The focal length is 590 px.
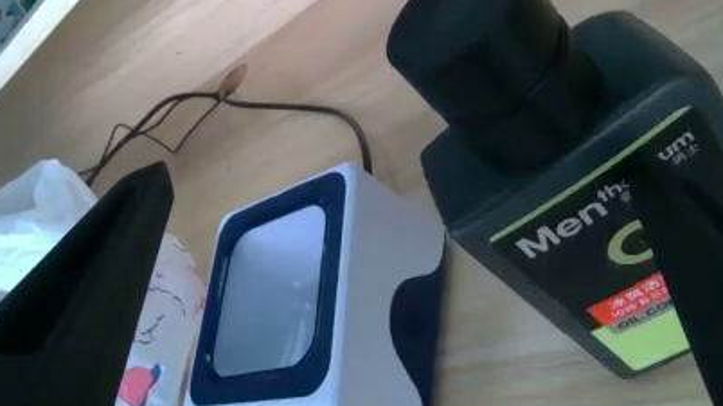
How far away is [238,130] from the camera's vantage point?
50.9 centimetres

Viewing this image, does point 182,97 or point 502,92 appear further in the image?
point 182,97

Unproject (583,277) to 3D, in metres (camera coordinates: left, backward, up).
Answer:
(-0.053, -0.142, -0.018)

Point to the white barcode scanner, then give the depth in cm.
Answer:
(310, 327), 21.0 cm

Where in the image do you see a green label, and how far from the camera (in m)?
(599, 221), 0.128 m

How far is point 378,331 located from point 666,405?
3.66 inches

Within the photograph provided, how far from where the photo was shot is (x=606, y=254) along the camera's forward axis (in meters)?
0.14

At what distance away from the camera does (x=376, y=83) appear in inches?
15.24

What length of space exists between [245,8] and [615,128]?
0.50 meters

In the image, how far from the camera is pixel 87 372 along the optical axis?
0.08m

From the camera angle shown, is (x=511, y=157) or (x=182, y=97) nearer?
(x=511, y=157)

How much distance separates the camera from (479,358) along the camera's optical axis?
0.743 ft

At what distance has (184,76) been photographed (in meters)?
0.63

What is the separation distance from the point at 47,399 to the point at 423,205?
0.779 feet

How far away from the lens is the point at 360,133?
1.180ft

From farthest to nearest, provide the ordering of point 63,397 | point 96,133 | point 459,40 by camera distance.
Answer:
point 96,133
point 459,40
point 63,397

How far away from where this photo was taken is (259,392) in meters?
0.21

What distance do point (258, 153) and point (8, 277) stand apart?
8.16 inches

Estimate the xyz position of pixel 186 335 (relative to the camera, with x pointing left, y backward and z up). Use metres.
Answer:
(0.104, -0.351, -0.079)
